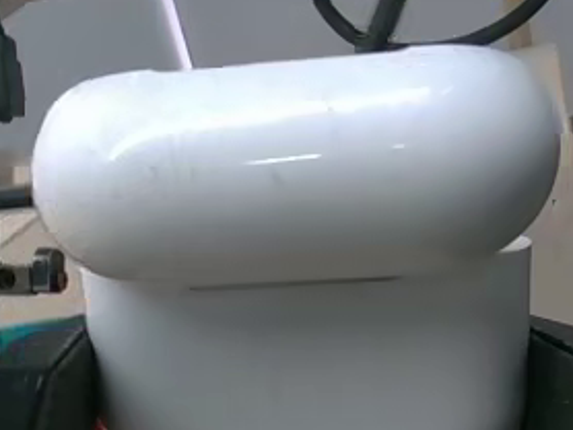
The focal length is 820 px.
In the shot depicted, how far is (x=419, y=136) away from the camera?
7.3 centimetres

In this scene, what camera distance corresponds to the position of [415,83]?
0.07 metres

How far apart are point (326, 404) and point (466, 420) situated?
0.01 metres

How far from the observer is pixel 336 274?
80 millimetres

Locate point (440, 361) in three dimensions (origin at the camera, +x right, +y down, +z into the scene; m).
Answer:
(0.016, 0.015, 0.085)

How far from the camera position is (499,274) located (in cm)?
8.4

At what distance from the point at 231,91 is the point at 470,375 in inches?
1.50

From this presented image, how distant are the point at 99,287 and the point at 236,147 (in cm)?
2.4

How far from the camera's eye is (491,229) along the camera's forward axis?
0.08 meters

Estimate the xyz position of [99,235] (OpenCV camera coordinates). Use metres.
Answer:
(-0.018, 0.002, 0.076)

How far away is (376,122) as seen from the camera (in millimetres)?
73

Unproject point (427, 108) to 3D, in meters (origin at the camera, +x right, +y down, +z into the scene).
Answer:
(0.012, -0.009, 0.074)

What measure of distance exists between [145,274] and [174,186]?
0.45 inches

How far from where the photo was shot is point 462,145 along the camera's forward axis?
0.07 meters

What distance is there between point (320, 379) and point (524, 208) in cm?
2.7

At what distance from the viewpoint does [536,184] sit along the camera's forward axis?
77 millimetres

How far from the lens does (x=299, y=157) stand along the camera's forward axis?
7.3 cm
